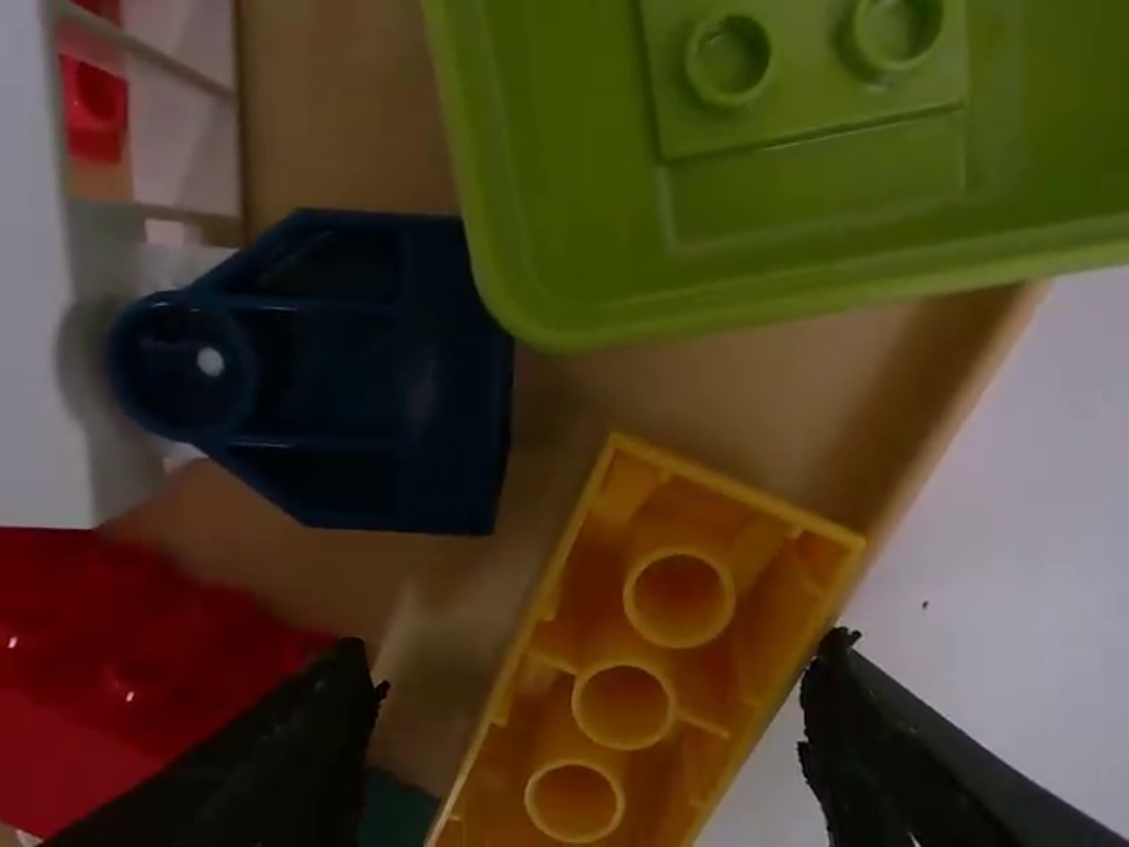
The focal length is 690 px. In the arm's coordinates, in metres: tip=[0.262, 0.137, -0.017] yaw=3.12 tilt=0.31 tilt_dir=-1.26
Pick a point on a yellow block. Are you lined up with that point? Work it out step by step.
Yellow block: at (627, 697)
Going straight down, the gripper lands at: (583, 680)
Offset right in the image ≈ 0.006 m
Offset up in the image ≈ 0.001 m
Image right, in the arm's axes = (cos(yaw), sin(yaw)) = (cos(3.12), sin(3.12)) = (-1.000, 0.022)
Image up, in the arm's axes = (-sin(yaw), cos(yaw)) = (-0.022, -1.000)
Move = offset right · image right + offset up · image up = 0.006 · (-1.000, 0.022) + 0.001 · (-0.022, -1.000) = (-0.006, -0.001) m
Target = tip + move = (0.262, 0.137) + (-0.006, -0.001) = (0.256, 0.136) m
Distance to move = √((-0.006)² + (-0.001)²) = 0.006 m
Lined up (within 0.02 m)? 0.006 < 0.02, so yes
